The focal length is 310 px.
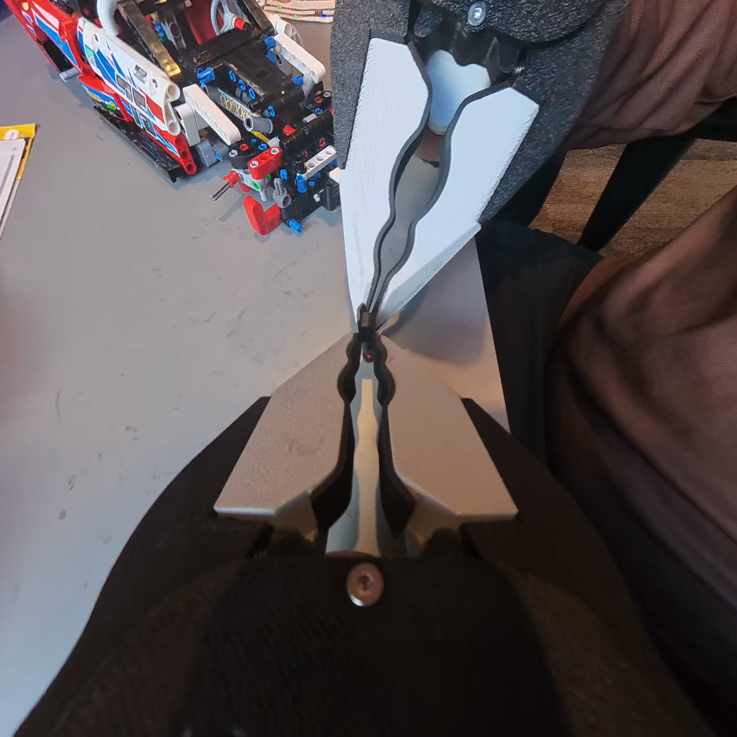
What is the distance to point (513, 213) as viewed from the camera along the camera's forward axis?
31.05 inches

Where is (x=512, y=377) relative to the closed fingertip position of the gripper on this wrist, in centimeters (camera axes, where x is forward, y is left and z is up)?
(10.8, -12.1, -2.3)

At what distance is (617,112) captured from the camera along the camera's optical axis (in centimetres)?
22.1

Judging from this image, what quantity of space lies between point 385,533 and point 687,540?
155mm

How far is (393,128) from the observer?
11.5 cm

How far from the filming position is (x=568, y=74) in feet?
0.341

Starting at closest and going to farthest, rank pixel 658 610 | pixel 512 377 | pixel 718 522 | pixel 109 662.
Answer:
1. pixel 109 662
2. pixel 718 522
3. pixel 658 610
4. pixel 512 377

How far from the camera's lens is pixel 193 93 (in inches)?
6.97

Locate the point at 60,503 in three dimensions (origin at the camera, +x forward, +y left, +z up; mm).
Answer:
(141, 140, -62)

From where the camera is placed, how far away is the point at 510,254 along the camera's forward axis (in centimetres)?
31.2

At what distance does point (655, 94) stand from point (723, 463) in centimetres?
23.9

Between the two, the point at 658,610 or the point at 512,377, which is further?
the point at 512,377

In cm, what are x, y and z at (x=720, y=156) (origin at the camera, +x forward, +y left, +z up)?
(125.6, -142.9, 86.2)

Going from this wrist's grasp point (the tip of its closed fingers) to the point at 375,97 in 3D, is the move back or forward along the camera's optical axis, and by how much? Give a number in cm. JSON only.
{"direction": "back", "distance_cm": 4.0}

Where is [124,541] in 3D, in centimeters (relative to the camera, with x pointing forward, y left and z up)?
(13.7, 10.8, -7.6)

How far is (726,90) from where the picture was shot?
0.689 ft

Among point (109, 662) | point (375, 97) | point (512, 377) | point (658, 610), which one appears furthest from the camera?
point (512, 377)

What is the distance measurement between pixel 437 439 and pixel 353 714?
0.174 feet

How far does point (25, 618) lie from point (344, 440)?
16.3 centimetres

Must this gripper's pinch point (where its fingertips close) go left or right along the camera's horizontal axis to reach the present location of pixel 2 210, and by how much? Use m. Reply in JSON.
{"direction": "left", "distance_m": 0.234}

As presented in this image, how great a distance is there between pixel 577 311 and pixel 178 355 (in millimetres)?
313

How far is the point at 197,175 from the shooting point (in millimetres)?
216

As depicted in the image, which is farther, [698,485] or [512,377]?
[512,377]

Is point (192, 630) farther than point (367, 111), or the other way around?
point (367, 111)

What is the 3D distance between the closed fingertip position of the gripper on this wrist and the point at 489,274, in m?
0.206

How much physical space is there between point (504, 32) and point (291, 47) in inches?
6.46

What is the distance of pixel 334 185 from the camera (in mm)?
185
